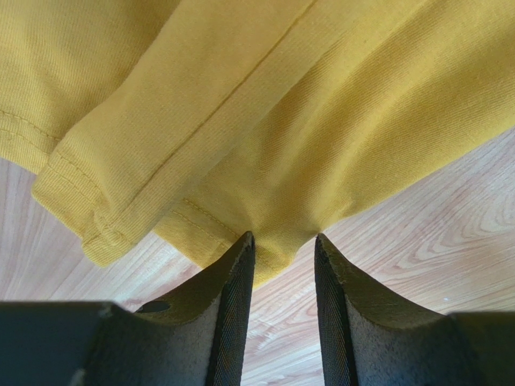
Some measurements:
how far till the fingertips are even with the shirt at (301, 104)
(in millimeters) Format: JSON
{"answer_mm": 11}
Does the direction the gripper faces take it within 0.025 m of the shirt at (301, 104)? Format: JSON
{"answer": false}
